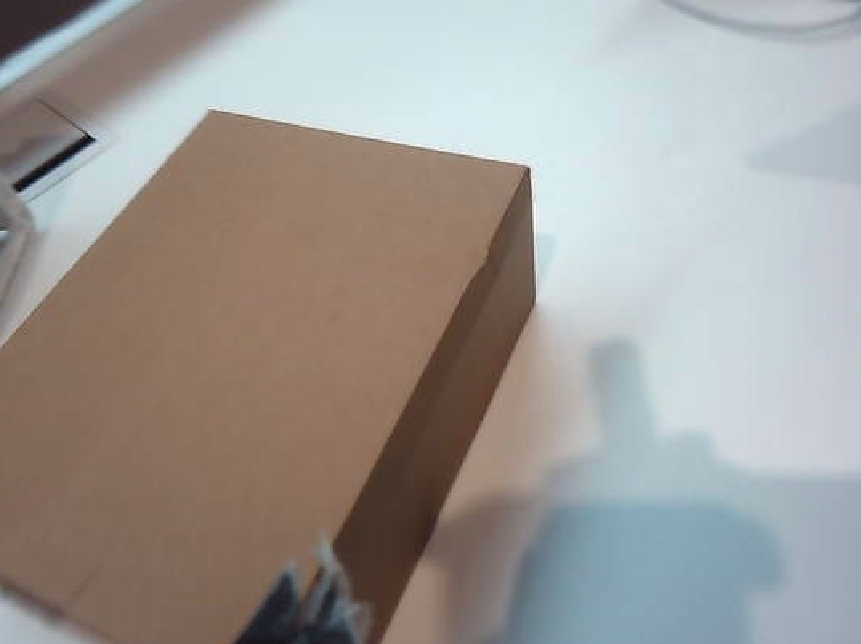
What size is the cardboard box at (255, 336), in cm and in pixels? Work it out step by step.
Real span ≈ 22.0 cm
Edges: (93, 633), (363, 140)
Apparent span = √((363 − 93)² + (633 − 140)²) = 562 px
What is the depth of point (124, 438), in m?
0.25
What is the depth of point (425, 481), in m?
0.28
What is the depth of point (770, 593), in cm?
27.0
